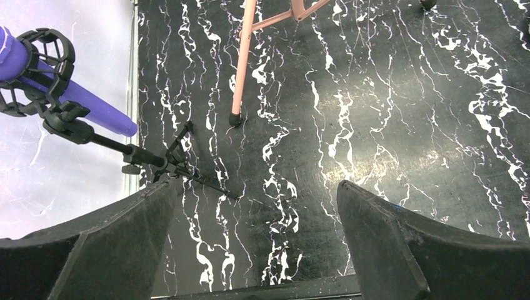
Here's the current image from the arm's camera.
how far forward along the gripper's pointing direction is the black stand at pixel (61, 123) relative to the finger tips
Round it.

9 centimeters

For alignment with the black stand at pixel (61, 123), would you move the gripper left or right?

left

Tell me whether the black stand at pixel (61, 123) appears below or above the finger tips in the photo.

above

